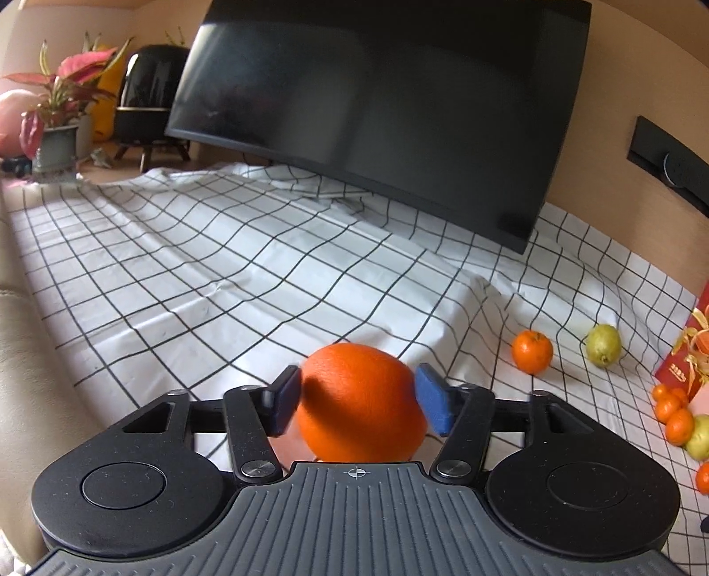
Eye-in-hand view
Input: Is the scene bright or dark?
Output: Brightly lit
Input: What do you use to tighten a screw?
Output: A screwdriver
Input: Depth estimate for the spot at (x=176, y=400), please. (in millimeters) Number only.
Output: 81
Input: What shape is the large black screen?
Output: Rectangular
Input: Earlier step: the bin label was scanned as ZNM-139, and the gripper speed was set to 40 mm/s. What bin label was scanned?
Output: ZNM-139
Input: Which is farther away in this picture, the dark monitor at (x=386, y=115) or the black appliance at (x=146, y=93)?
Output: black appliance
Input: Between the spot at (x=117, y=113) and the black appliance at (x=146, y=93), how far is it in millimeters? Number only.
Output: 95
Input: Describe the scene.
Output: A gripper is positioned around a round orange object above a table covered in a white cloth with a dark grid pattern. More orange and yellow-green fruit sits on the right, near a red item with gold decoration. A large black screen stands at the back, with a potted plant and a black appliance at the upper left.
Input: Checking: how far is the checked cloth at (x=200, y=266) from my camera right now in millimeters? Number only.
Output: 324
